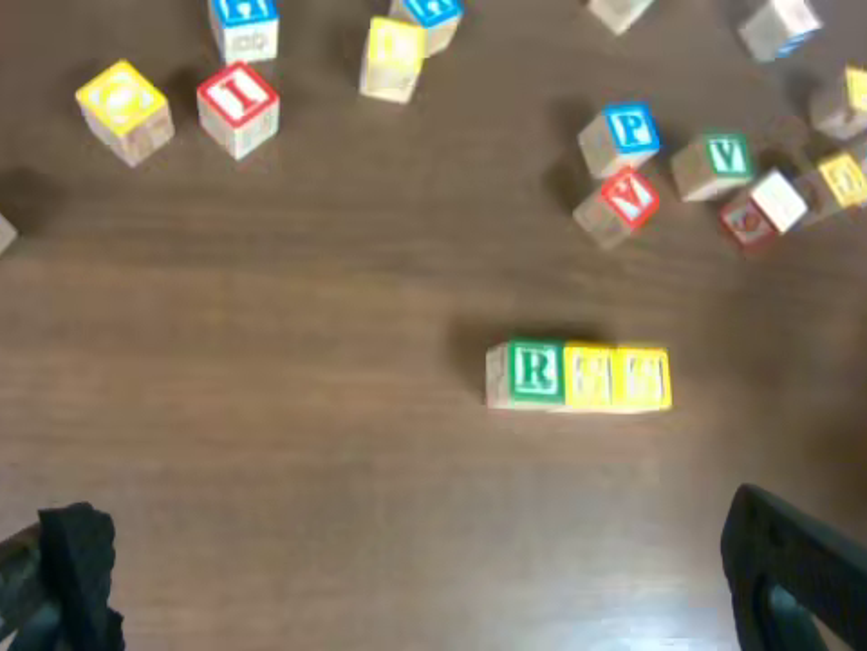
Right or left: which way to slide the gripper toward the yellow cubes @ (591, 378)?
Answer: right
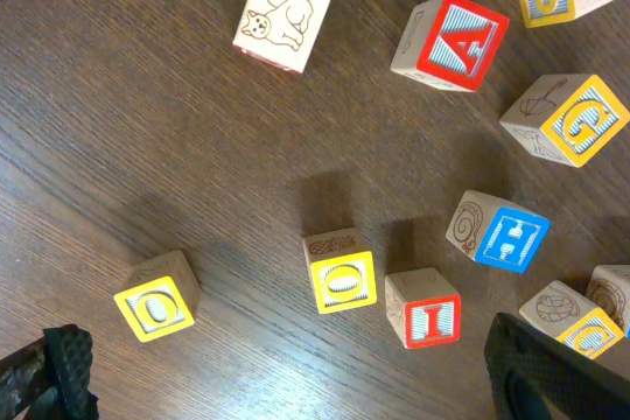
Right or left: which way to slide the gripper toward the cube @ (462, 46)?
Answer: right
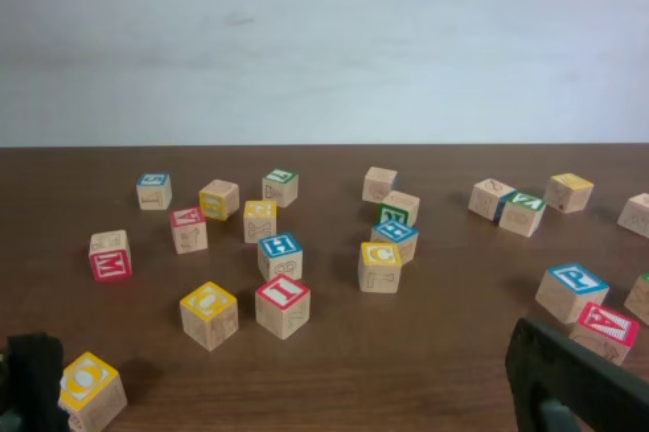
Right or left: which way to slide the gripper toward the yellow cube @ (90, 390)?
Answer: left
